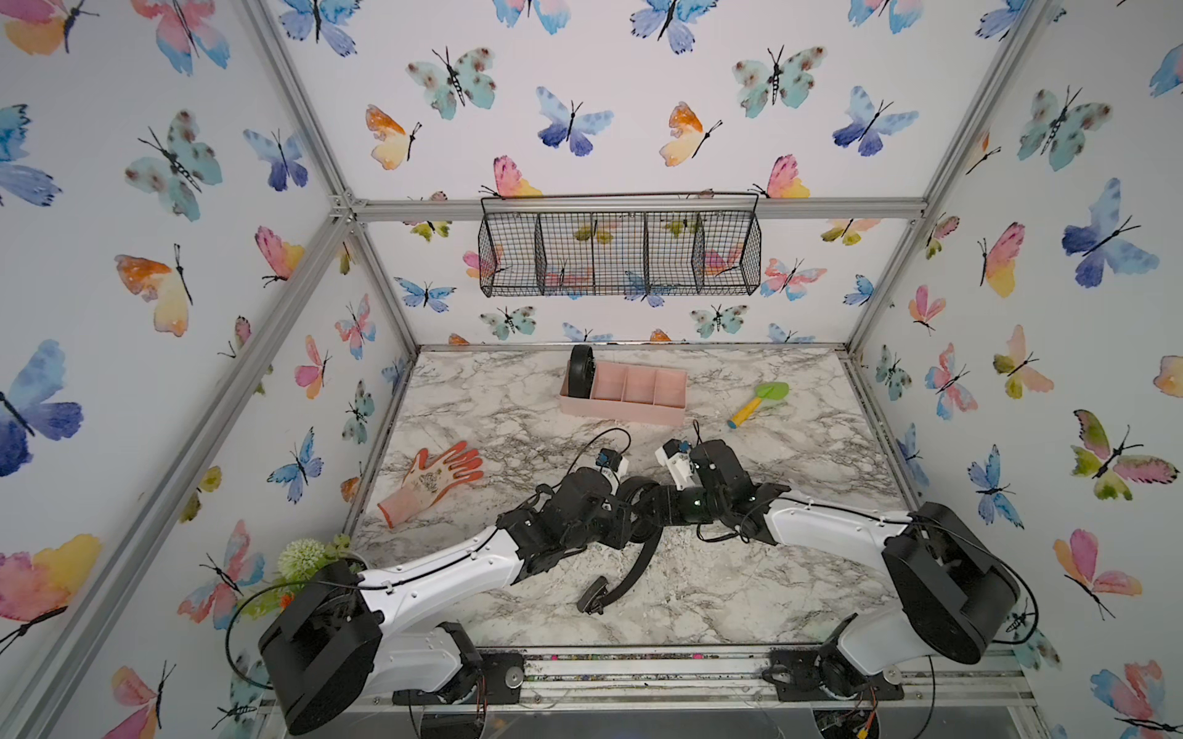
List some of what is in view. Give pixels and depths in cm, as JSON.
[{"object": "green yellow toy shovel", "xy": [771, 391], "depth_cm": 111.7}, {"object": "pink compartment storage tray", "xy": [629, 391], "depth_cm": 114.4}]
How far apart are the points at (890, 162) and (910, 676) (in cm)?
91.9
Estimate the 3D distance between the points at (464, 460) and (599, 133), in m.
0.707
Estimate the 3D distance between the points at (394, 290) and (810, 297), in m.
1.024
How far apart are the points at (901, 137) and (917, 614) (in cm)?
83.3
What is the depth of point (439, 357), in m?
1.216
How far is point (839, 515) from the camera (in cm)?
55.4
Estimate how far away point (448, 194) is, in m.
0.960
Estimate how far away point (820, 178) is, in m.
0.935
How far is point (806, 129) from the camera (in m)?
0.866
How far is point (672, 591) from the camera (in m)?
0.844
